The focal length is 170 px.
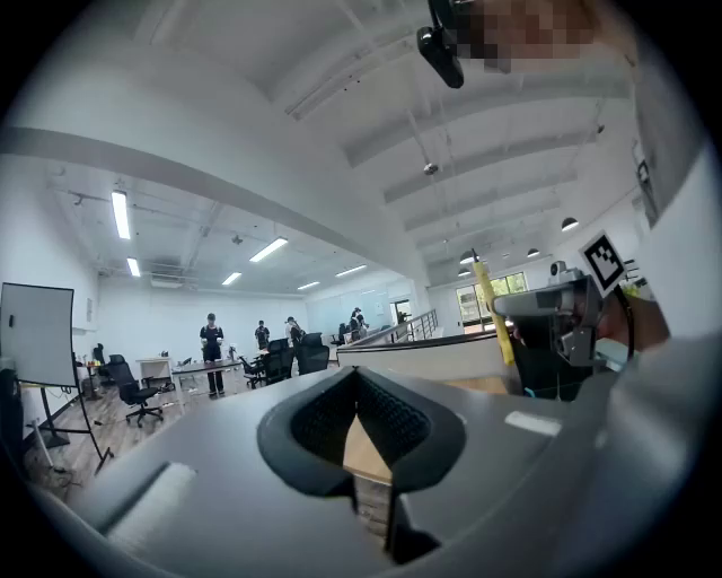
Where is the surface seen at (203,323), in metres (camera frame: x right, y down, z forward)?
(-4.944, 1.188, 4.313)

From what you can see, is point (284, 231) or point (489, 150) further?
point (284, 231)

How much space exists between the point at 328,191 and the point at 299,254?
13.926ft

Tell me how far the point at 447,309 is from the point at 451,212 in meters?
4.105

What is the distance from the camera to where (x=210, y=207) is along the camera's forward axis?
2.315 meters

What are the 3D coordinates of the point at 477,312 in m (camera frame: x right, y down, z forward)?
(5.085, 1.078, 6.260)

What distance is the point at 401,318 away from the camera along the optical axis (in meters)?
6.004

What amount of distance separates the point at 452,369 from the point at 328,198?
77.16 inches

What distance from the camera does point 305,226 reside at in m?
1.512

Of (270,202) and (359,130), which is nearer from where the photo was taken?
(270,202)

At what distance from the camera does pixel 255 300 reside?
5.984m

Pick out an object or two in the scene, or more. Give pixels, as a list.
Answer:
- knife (491,311)

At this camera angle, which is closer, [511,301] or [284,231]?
[511,301]

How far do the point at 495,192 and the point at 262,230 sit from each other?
6378 mm

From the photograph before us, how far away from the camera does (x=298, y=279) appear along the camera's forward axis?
7.444 m

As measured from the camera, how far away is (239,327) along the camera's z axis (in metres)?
5.271

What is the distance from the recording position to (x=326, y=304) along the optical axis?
7091 mm

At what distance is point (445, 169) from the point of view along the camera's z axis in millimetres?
2948
